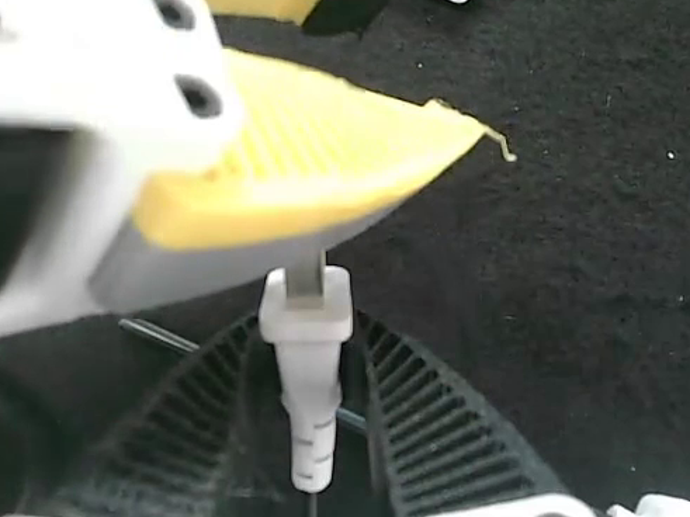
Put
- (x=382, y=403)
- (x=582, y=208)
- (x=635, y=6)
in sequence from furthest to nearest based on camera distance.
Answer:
1. (x=635, y=6)
2. (x=582, y=208)
3. (x=382, y=403)

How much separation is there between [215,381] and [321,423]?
0.028m

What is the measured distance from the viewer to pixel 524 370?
176mm

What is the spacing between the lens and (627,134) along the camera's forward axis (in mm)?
200

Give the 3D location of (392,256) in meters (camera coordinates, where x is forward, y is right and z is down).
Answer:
(0.182, 0.014, -0.001)

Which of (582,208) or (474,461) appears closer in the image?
(474,461)

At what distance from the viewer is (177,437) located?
0.309ft

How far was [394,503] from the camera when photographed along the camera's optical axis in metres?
0.084

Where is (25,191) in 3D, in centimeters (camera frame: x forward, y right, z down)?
(5.9, -2.9, -0.6)

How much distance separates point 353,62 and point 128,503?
0.153 meters

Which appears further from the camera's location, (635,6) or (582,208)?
(635,6)

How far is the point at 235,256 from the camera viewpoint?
0.075 m

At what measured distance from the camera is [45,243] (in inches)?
2.57

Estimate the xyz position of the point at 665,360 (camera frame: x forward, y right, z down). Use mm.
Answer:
(179, 90, 29)

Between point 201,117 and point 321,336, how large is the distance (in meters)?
0.060

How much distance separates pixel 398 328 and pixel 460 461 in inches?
3.42

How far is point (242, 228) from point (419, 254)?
0.383ft

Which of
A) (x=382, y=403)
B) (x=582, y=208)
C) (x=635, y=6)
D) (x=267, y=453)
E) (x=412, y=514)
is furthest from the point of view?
(x=635, y=6)

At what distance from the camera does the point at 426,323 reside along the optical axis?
177 millimetres

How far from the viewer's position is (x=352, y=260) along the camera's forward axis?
0.181 m

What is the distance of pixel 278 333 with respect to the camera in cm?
11.5

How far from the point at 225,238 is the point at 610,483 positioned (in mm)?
142

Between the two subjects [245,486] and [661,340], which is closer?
[245,486]
